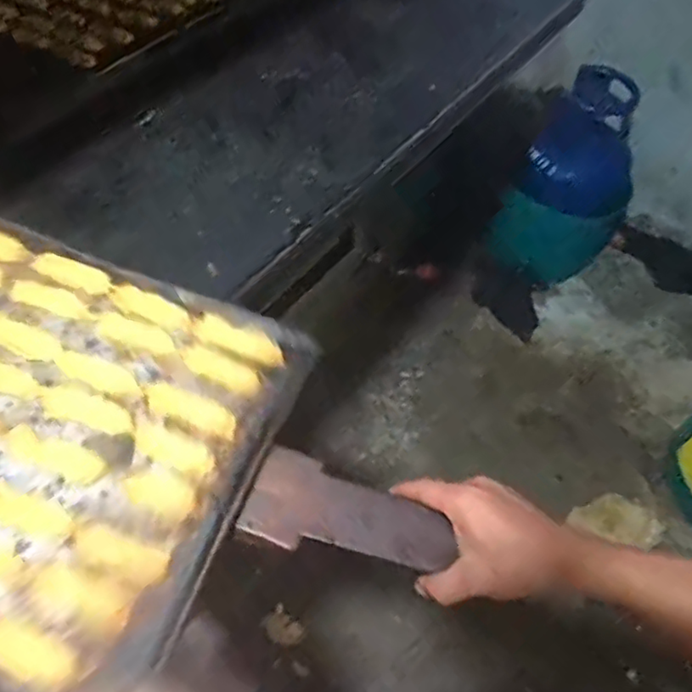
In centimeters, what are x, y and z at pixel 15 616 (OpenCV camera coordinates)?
(-21.6, 17.6, 40.4)

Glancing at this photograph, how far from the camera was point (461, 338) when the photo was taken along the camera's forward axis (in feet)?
5.321

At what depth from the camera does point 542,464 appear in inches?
60.97

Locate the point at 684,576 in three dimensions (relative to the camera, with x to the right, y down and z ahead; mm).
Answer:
(226, 154, 415)

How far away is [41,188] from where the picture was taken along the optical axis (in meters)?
0.695

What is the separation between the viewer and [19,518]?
0.441 meters

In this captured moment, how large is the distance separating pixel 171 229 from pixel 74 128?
426mm

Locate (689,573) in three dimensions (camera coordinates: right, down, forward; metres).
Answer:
(0.229, 0.152, 0.415)

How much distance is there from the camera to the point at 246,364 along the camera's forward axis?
52.0cm

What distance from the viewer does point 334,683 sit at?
3.835 feet

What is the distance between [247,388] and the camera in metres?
0.512

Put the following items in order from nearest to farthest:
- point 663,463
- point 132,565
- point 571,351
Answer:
point 132,565
point 663,463
point 571,351

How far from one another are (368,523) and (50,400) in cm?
26.7

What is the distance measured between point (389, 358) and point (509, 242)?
51.7 cm

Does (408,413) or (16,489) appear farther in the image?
(408,413)

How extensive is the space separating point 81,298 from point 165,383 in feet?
0.379

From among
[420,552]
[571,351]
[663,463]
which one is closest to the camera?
[420,552]

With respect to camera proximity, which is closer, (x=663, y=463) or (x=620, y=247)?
(x=663, y=463)

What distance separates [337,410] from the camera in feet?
5.023

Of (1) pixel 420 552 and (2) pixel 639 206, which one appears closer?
(1) pixel 420 552

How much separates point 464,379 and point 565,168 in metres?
0.673

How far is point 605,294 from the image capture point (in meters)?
1.758

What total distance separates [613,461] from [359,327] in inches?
27.10
